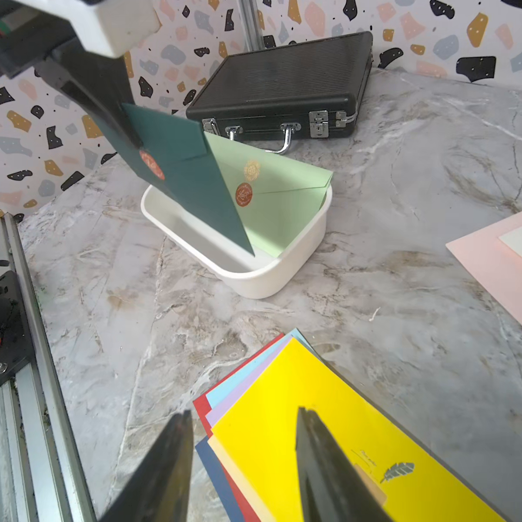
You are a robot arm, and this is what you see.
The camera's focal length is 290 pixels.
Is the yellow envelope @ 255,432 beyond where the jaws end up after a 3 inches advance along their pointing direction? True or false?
True
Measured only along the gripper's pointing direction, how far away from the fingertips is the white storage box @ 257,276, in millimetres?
182 millimetres
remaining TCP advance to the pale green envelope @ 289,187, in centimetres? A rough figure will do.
28 centimetres
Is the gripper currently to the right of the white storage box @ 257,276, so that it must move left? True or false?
False
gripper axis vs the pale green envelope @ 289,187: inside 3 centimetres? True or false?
False
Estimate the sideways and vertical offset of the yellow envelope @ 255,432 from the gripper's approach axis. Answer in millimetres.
8 millimetres to the right; 148 millimetres down
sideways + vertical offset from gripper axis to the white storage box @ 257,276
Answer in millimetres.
10 millimetres to the right; 52 millimetres down
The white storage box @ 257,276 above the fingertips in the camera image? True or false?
True
